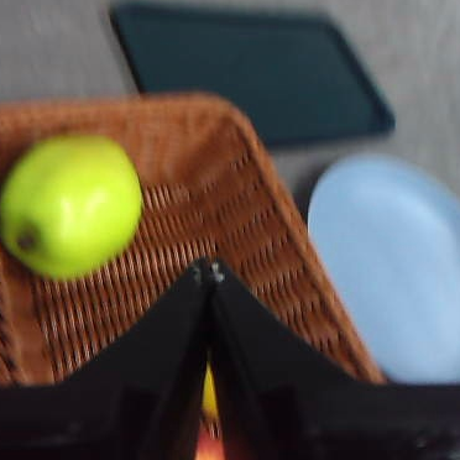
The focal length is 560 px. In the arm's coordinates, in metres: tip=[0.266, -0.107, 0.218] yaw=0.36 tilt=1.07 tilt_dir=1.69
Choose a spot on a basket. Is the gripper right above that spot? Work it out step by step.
Basket: at (261, 202)
Spot straight below the gripper: (38, 453)
Gap right in the picture ≈ 0.108 m
Gap up in the picture ≈ 0.147 m
Picture right, in the arm's axes = (cos(yaw), sin(yaw)) = (cos(0.36), sin(0.36)) = (0.936, 0.352)
Picture up, in the arm's axes = (-sin(yaw), cos(yaw)) = (-0.352, 0.936)
Move = gap right × picture right + gap up × picture up = 0.108 × (0.936, 0.352) + 0.147 × (-0.352, 0.936) = (0.049, 0.176) m
Target = tip + move = (0.266, -0.107) + (0.049, 0.176) = (0.315, 0.069) m
Distance to move = √(0.049² + 0.176²) = 0.183 m
Lined up (within 0.02 m)? 0.183 ≥ 0.02, so no
